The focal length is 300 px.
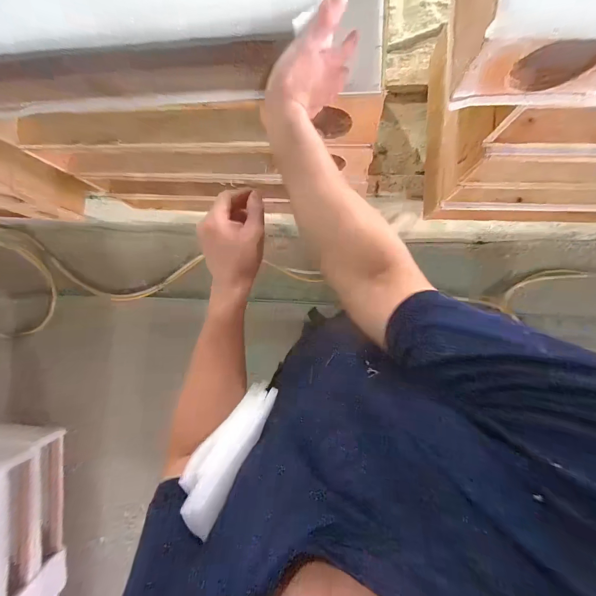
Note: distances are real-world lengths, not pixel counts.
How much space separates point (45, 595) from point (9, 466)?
62.6cm

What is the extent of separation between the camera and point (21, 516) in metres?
1.270

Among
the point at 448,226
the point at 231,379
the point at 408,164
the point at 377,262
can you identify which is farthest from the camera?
the point at 448,226

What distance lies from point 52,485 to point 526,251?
7.579 feet

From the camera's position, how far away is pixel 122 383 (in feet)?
6.052

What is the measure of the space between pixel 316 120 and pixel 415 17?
791 millimetres

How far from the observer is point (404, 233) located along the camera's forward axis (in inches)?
45.33

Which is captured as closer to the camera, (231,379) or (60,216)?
(231,379)

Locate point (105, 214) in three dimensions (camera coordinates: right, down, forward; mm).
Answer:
(-833, -360, 1315)

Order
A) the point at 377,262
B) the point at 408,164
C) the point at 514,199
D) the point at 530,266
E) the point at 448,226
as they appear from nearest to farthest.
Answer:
the point at 377,262 → the point at 514,199 → the point at 408,164 → the point at 448,226 → the point at 530,266

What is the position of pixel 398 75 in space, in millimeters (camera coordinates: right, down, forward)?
(297, -657, 896)

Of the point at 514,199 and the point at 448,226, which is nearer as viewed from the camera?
the point at 514,199

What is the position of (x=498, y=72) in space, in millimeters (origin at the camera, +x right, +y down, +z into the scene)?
(235, -263, 356)

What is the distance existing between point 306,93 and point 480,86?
0.740ft

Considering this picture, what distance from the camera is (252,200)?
1.179 feet

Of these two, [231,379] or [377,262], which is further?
[231,379]

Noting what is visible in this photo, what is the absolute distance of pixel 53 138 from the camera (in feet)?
2.022

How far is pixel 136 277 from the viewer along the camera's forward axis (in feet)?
5.384

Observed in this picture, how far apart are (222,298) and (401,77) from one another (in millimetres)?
937

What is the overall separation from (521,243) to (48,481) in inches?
89.98

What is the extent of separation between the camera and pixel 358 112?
1.527 ft

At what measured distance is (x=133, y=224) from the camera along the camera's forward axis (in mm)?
1426

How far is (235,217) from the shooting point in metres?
0.348
